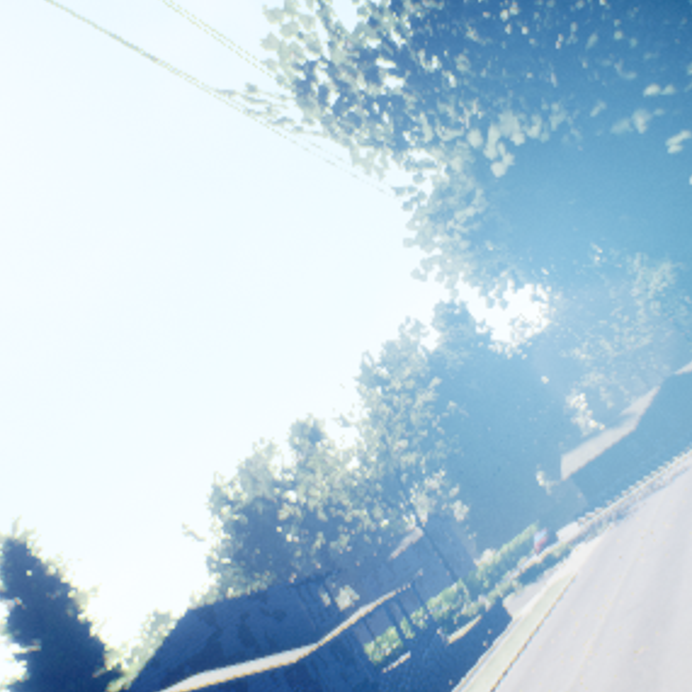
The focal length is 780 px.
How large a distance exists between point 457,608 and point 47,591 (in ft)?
116

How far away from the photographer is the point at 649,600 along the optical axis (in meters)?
21.4

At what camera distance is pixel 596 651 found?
20.1m

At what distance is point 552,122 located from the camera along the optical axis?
16615 millimetres

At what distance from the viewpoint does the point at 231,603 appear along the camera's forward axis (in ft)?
150

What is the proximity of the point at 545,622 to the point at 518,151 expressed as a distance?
1988cm

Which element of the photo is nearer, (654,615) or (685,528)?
(654,615)

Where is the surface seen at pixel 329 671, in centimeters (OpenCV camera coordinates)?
(-63, 1727, 4299)

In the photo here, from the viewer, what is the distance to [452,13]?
12566 millimetres

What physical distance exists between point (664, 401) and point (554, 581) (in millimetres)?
40713

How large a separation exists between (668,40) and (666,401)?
221 feet

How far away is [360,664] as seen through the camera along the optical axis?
1972 inches

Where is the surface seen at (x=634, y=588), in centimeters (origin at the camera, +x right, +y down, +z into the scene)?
(935, 771, 2456)

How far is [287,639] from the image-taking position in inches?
1764

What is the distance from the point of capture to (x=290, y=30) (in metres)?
14.8

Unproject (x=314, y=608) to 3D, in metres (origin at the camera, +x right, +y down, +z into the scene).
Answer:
(-1.59, 15.62, 48.21)

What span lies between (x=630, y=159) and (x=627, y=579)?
54.6ft

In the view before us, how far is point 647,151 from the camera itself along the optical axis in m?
16.0

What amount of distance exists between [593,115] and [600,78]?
69 centimetres
